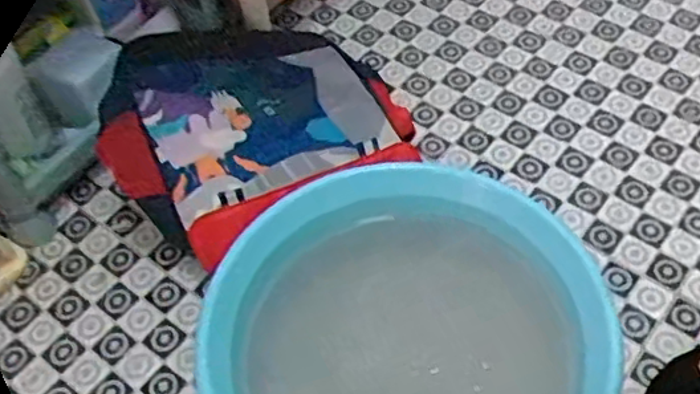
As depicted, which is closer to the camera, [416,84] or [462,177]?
[462,177]

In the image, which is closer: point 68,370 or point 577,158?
point 68,370

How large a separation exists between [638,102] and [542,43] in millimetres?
157

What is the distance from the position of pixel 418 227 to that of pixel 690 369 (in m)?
0.29

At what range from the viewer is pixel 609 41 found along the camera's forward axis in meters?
1.05

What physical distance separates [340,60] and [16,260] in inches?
17.68

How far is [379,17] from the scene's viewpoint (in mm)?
1107

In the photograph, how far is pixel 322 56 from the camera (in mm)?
971

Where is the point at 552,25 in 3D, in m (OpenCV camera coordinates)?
(0.278, -0.235, 1.074)

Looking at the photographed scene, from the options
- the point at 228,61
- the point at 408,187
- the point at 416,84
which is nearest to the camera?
the point at 408,187

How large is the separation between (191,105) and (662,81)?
593 millimetres

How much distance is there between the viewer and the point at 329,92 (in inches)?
36.18

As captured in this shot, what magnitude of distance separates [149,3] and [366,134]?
0.40 metres

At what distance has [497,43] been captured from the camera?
1.06 m

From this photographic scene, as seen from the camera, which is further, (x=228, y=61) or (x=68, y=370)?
(x=228, y=61)

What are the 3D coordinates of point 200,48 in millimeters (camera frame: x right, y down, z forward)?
(-170, -169, 887)

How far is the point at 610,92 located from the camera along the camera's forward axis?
98.9 centimetres

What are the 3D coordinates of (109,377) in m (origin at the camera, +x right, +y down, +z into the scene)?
(-0.247, 0.185, 0.800)

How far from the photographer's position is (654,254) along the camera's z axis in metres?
0.84

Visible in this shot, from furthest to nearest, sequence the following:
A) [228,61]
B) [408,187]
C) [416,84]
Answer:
[416,84] > [228,61] > [408,187]

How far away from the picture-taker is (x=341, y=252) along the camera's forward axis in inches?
31.00

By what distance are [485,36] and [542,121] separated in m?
0.17

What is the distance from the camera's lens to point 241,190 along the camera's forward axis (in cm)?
79.0
